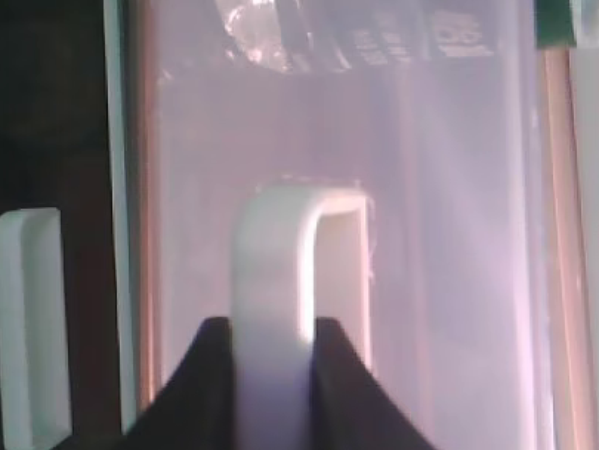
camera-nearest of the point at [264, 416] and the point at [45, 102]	The point at [264, 416]
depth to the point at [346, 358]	4.0 inches
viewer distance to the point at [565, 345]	10.4 inches
